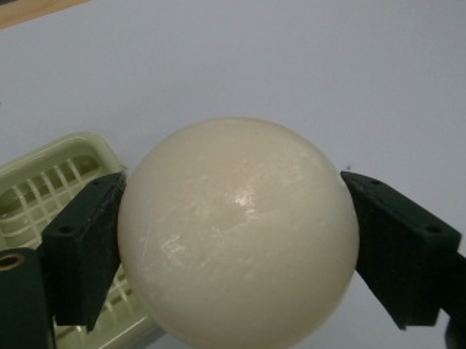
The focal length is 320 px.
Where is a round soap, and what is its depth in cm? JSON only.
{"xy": [239, 230], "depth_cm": 7.2}
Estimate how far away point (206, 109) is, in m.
0.249
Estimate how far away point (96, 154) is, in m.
0.193
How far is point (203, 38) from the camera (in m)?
0.291
